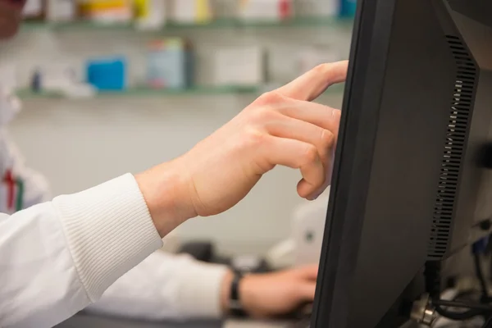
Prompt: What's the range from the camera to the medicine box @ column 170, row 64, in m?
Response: 1.552 m

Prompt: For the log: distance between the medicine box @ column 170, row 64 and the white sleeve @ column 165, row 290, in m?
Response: 0.554 m

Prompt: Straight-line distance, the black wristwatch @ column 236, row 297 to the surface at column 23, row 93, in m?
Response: 0.748 m

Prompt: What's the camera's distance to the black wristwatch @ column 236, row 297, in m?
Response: 1.124 m

